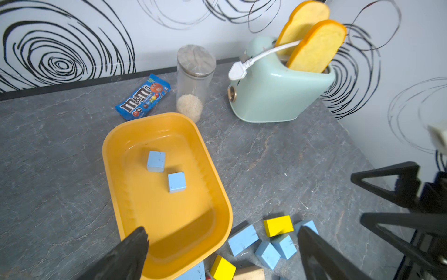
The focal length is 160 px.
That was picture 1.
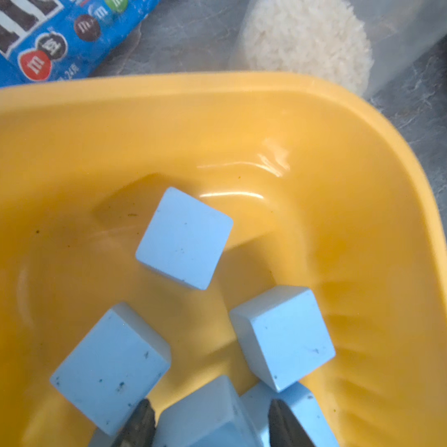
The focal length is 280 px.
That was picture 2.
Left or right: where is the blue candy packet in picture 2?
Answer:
Left
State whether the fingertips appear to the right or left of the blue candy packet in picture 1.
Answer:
Right
